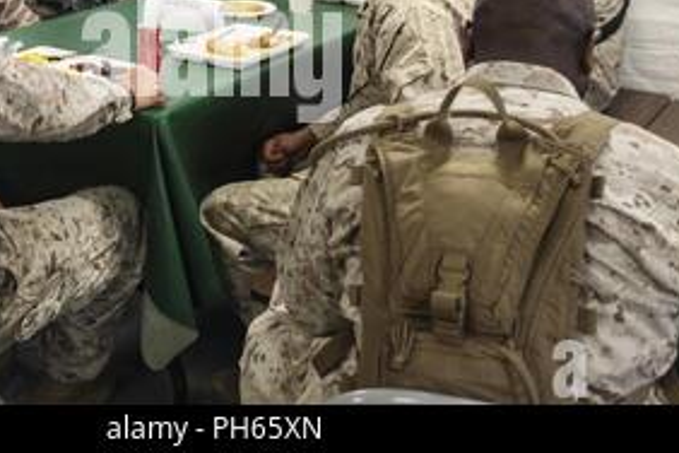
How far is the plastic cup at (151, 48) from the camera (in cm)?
234.2
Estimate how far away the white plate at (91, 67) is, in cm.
227.3
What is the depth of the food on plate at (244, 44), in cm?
241.0
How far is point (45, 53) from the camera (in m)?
2.387
